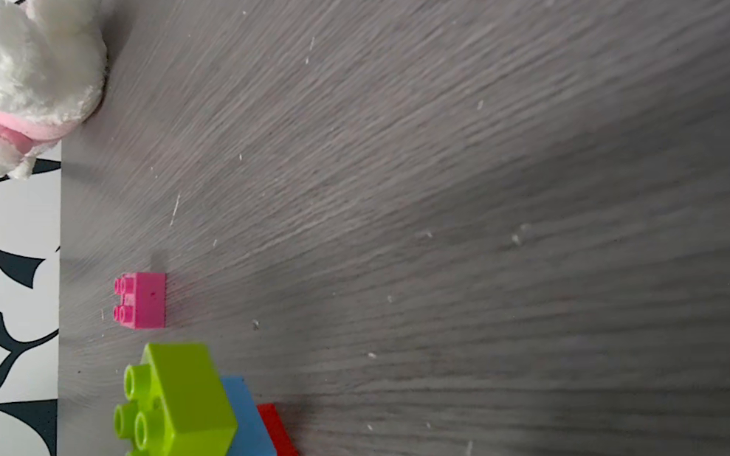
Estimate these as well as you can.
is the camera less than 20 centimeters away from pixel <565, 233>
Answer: Yes
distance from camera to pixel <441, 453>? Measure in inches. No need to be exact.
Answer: About 5 inches
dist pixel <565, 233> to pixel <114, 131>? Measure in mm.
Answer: About 406 millimeters
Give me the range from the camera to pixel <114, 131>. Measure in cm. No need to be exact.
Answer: About 41 centimeters
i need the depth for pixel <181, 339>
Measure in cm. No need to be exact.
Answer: About 26 centimeters
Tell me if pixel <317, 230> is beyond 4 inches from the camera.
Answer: Yes
